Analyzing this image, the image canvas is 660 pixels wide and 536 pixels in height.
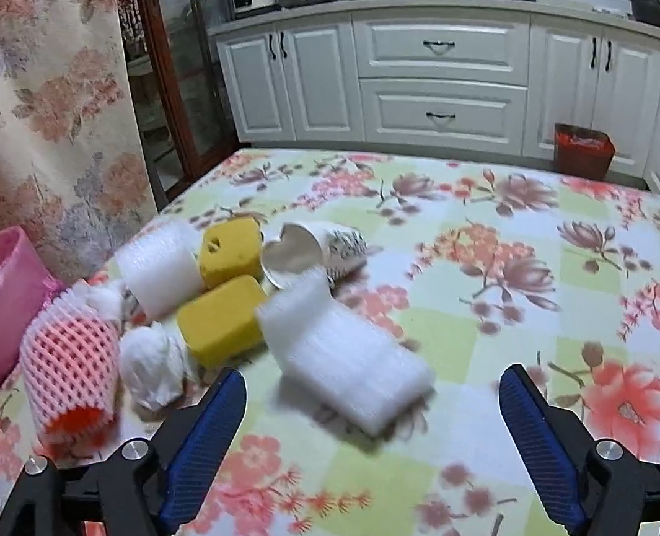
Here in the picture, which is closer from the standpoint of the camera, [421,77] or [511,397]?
[511,397]

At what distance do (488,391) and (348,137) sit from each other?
1.721 m

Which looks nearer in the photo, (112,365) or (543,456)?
(543,456)

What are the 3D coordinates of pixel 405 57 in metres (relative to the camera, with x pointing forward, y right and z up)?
(1.406, 0.295, 0.882)

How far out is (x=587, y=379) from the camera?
0.650ft

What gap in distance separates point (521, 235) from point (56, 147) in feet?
2.288

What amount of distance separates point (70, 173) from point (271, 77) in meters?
1.408

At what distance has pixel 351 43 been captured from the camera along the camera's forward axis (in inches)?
57.17

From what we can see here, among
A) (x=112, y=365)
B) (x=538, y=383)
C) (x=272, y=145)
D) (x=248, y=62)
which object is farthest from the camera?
(x=272, y=145)

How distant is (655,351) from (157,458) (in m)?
0.299

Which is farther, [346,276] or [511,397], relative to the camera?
[346,276]

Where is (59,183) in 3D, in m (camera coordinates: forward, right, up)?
(0.520, -0.465, 0.143)

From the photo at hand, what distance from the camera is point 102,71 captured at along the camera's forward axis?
0.549 m

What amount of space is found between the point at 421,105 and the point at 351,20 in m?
0.491

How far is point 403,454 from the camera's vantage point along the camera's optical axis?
0.192 m

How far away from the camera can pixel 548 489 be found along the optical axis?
0.067 metres

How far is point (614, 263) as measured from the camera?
0.268m

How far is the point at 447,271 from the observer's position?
29.7cm

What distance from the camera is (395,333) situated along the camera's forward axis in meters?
0.259

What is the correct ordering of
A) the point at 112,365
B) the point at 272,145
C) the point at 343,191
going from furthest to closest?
the point at 272,145 → the point at 343,191 → the point at 112,365

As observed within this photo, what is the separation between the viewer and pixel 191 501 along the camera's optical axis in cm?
7.1

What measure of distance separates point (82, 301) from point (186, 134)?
189.1 cm

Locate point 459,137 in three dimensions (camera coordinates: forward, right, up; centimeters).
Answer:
(153.8, 55.6, 57.5)
